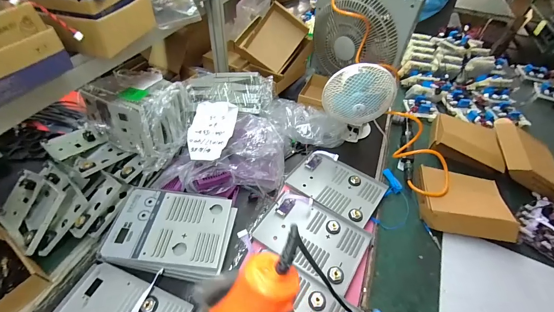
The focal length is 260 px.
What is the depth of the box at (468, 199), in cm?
76.8
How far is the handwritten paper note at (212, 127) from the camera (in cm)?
78.6
